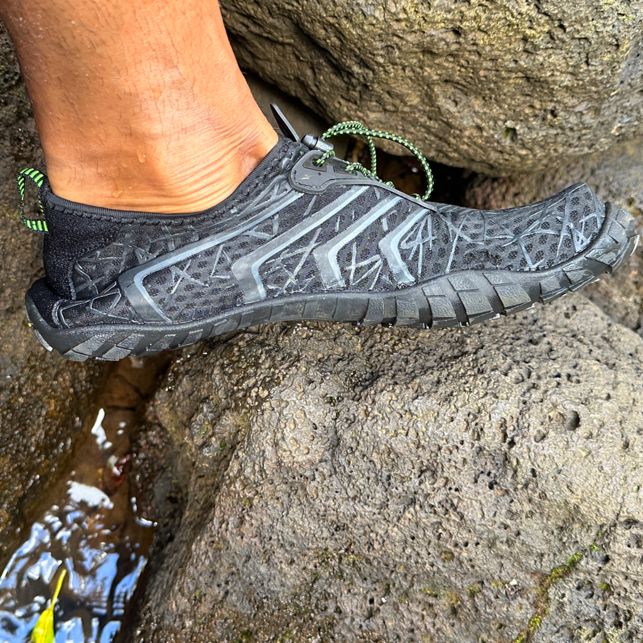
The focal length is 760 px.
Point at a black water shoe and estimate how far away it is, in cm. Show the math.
Pixel: (306, 257)
Opposite edges: (27, 292), (631, 234)
Apparent span = sqrt((631 - 27)^2 + (292 - 234)^2) = 607 px
Actual span ≈ 27.9 cm
Depth = focal length * actual span / apparent span = 760 * 27.9 / 607 = 34.9 cm
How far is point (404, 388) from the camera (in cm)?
35.8
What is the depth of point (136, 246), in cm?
33.5
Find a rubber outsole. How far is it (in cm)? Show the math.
Pixel: (363, 306)
Opposite edges: (48, 347), (633, 248)
Apparent span = sqrt((633 - 48)^2 + (347 - 248)^2) = 593 px
Actual span ≈ 27.4 cm
Depth = focal length * actual span / apparent span = 760 * 27.4 / 593 = 35.1 cm
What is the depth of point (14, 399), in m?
0.401
